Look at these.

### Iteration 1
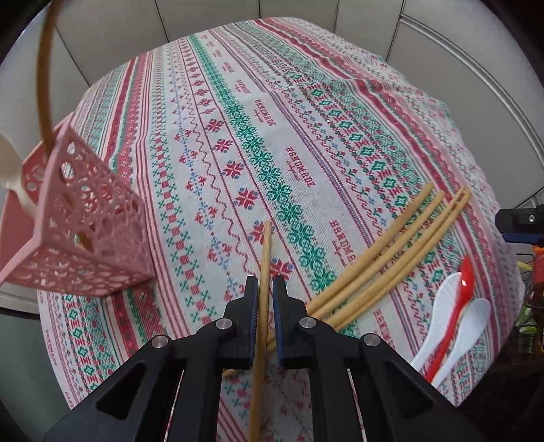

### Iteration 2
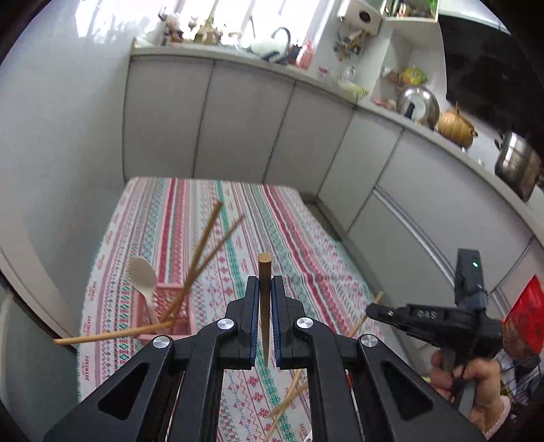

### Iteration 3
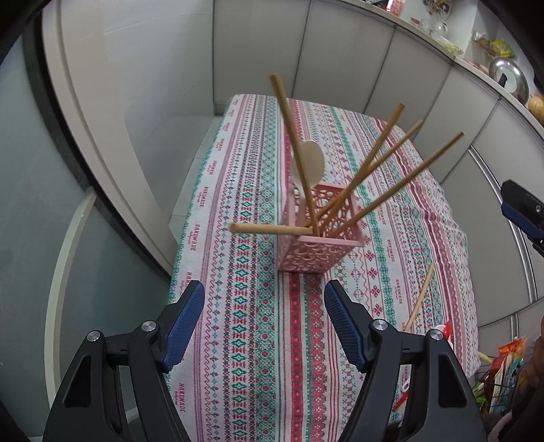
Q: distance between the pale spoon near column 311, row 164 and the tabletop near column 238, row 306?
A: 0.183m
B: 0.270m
A
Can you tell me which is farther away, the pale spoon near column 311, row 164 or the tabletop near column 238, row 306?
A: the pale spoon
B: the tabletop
B
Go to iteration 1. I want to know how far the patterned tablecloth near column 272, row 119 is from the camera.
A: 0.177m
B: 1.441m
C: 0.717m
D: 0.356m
A
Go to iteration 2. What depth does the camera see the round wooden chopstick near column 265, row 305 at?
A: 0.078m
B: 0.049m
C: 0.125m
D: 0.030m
C
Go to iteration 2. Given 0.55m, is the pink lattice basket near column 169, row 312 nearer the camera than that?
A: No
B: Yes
B
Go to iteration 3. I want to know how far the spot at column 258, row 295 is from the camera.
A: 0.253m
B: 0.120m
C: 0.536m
A
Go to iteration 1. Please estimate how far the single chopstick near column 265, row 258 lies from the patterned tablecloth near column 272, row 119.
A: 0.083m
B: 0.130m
B
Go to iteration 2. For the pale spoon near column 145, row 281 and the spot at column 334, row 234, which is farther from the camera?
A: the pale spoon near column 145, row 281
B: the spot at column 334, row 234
B
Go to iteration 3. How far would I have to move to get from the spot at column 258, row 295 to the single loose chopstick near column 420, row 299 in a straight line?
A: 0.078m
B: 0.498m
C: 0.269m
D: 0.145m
C
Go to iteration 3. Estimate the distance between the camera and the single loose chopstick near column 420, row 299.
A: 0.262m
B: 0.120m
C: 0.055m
A
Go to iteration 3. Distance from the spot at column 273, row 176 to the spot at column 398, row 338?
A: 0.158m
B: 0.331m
B
